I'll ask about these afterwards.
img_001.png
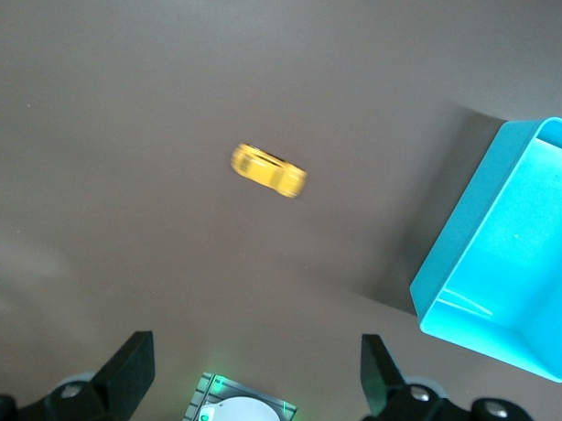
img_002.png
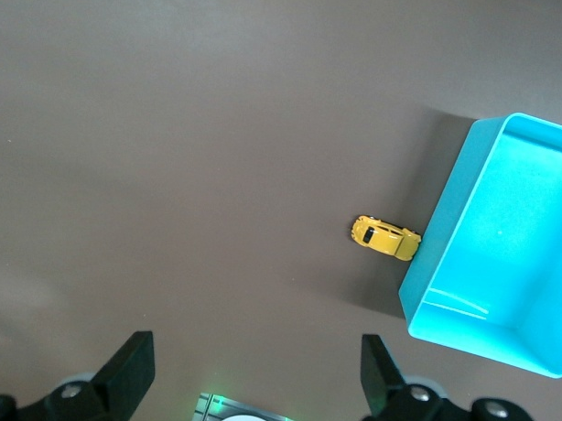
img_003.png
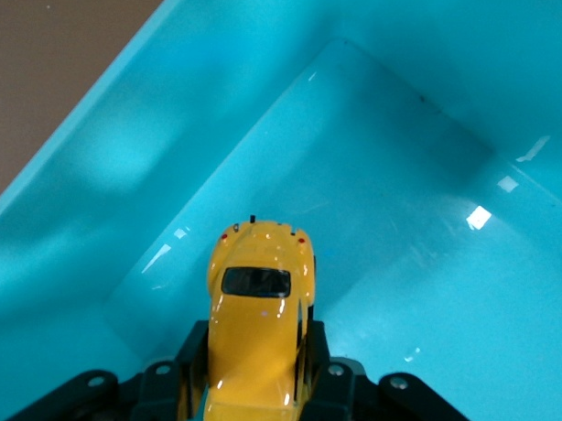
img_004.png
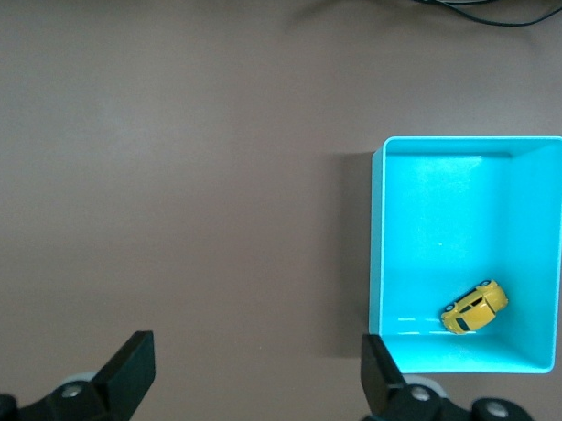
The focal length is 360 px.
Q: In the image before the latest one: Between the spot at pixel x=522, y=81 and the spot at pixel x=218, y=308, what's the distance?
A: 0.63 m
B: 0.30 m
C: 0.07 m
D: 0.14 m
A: D
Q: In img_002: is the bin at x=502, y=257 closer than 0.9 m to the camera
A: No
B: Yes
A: B
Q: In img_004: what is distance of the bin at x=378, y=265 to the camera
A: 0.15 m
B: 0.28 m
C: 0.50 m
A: C
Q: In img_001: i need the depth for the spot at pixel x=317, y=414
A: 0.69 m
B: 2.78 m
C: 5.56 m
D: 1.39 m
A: A
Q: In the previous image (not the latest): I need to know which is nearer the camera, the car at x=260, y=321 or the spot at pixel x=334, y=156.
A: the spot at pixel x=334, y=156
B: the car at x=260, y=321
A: B
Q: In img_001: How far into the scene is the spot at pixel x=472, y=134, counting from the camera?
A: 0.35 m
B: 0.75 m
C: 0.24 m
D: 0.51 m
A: D
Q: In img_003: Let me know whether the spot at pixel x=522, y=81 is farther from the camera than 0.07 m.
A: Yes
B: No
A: A
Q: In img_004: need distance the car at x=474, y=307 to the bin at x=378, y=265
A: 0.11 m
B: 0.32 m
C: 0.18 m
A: C
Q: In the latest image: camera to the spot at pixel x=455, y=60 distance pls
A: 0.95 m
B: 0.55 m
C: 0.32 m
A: B
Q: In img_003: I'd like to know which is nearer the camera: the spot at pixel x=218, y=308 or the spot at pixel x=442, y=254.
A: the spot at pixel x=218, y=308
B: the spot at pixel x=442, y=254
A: A
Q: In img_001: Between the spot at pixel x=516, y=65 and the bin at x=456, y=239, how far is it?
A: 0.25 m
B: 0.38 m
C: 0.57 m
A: A
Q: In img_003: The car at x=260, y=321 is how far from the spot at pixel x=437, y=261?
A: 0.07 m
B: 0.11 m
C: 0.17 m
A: B
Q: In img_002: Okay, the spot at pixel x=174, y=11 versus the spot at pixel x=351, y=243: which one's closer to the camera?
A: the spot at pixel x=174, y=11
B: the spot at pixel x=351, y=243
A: A
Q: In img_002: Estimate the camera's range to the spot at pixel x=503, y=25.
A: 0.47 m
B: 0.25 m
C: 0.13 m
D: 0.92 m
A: A
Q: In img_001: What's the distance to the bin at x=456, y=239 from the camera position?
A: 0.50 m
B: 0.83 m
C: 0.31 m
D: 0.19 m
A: A
